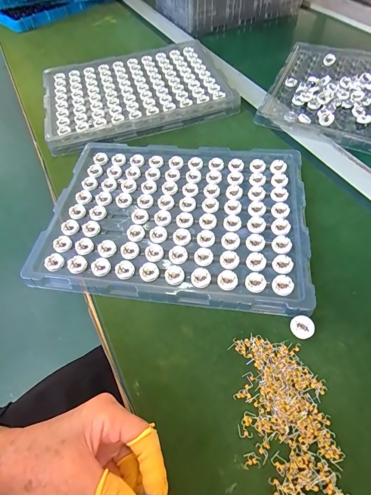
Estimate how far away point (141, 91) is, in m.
0.542
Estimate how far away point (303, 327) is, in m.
0.299
